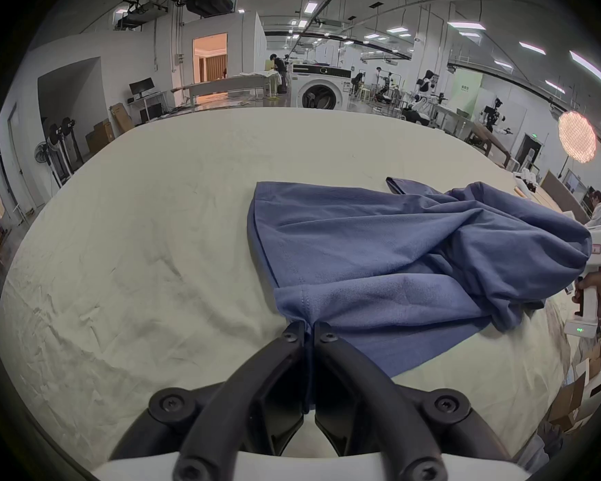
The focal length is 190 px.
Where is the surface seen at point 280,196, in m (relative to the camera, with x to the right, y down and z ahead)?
(-0.027, -0.057, 0.246)

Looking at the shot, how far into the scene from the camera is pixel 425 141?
0.56 m

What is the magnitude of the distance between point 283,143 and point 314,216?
24.6 centimetres

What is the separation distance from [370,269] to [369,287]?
2.0cm

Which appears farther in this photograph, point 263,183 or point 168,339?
point 263,183

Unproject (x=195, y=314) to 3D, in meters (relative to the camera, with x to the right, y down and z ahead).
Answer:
(-0.089, 0.062, 0.141)

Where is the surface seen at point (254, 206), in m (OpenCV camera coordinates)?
(-0.056, -0.042, 0.230)

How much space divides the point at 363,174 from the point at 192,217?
0.890ft

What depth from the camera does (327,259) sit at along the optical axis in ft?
0.49

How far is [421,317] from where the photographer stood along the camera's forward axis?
0.384 feet

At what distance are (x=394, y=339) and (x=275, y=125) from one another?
0.56 m

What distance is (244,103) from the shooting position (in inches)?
163.12

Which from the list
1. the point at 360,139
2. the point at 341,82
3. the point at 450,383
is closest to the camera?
the point at 450,383

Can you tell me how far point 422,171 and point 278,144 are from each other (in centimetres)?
31.8

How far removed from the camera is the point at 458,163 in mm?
456

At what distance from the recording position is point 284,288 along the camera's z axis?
0.14 metres

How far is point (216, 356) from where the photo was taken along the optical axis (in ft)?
0.40

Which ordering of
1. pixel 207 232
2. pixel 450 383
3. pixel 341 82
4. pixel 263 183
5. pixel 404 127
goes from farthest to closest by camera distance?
pixel 341 82, pixel 404 127, pixel 263 183, pixel 207 232, pixel 450 383

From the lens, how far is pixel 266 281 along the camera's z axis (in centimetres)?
16.9

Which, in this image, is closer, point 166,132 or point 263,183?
point 263,183

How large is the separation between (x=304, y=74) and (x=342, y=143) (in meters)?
1.67

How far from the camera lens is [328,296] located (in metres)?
0.12

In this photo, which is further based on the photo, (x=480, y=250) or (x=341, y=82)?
(x=341, y=82)
